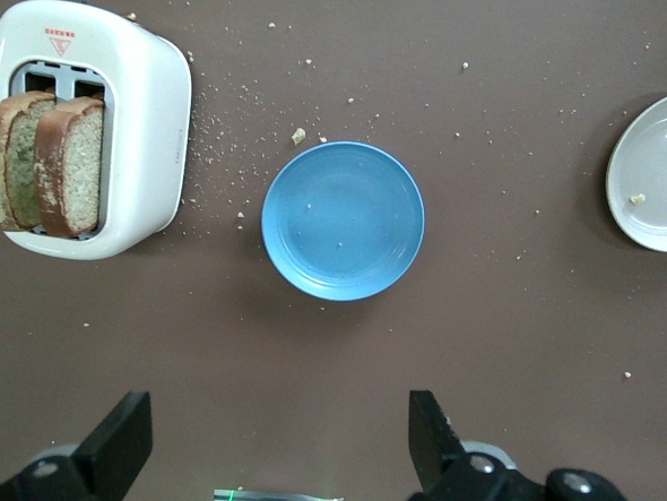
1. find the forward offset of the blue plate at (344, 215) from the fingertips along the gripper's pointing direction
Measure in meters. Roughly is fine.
roughly 0.39 m
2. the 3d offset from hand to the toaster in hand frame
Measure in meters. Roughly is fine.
left 0.18 m, then up 0.20 m, then forward 0.21 m
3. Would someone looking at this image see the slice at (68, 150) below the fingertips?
no
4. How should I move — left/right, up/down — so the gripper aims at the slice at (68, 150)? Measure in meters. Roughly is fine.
left 0.16 m, then up 0.11 m
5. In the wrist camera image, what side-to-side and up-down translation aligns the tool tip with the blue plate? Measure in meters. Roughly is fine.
right 0.05 m, then up 0.05 m
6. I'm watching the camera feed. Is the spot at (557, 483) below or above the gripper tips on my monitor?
below
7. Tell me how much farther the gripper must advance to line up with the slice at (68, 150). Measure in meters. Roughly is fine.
roughly 0.16 m
